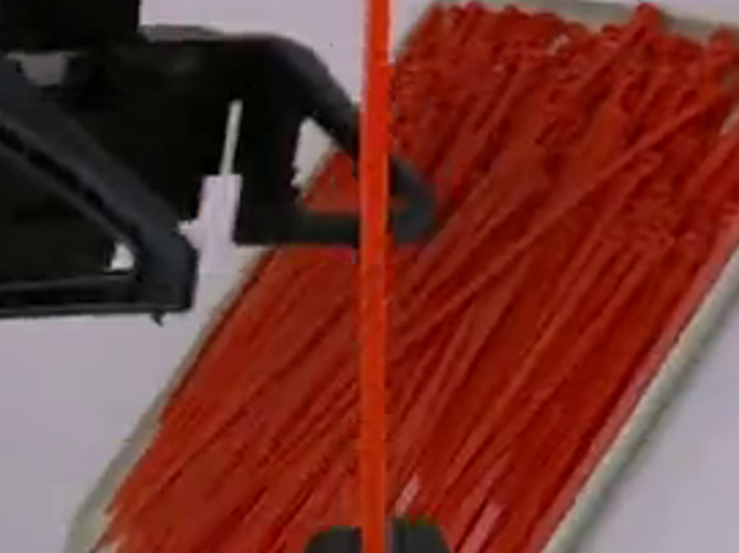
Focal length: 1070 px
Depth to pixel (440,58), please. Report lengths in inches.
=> 21.6
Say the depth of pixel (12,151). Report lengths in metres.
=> 0.235
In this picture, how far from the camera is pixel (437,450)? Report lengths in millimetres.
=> 420
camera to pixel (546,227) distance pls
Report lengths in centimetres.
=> 42.8
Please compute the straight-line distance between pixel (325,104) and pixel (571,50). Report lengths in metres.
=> 0.205
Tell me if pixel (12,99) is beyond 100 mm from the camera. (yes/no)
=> Yes
